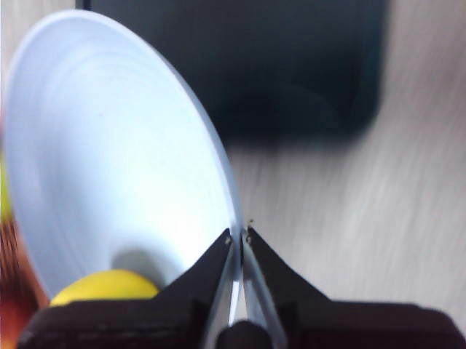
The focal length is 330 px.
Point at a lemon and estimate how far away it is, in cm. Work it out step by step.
Location: (103, 287)
Edges: (63, 289), (152, 282)
Size in pixels = √((152 − 63)² + (289 − 282)²) = 89 px
Physical size ≈ 4.8 cm
Depth = focal length × physical size ÷ size in pixels = 330 × 4.8 ÷ 89 = 17.8 cm
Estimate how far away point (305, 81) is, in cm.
20.2
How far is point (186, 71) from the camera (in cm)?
24.9
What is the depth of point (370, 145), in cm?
19.2
